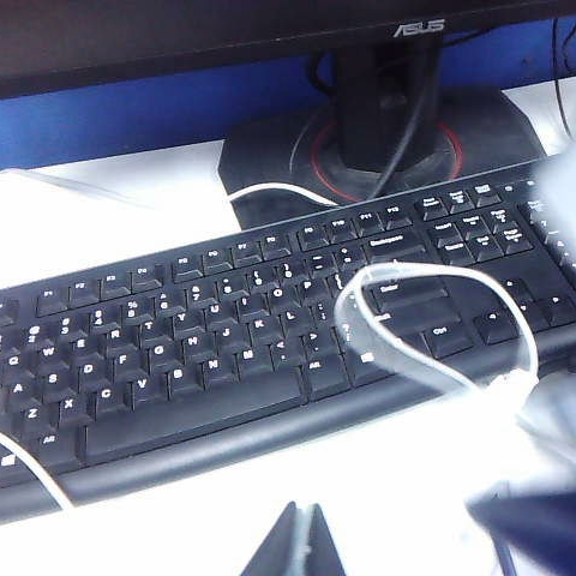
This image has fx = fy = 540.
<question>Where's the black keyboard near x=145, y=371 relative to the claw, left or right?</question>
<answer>For alignment with the black keyboard near x=145, y=371, the direction of travel is left.</answer>
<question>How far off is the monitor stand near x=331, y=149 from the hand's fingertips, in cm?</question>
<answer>The gap between the jaw tips and the monitor stand near x=331, y=149 is about 38.6 cm.</answer>
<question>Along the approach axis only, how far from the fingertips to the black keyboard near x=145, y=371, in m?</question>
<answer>Depth-wise, along the approach, the black keyboard near x=145, y=371 lies in front of the fingers by 0.174 m.</answer>
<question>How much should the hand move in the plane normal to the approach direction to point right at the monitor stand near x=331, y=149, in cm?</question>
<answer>Aligning the claw with the monitor stand near x=331, y=149 in the gripper's frame takes 1.5 cm left and 3.7 cm down.</answer>
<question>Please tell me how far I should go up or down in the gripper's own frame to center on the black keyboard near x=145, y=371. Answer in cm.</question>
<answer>The up/down offset of the black keyboard near x=145, y=371 from the tool axis, in the gripper frame, is 10.4 cm down.</answer>
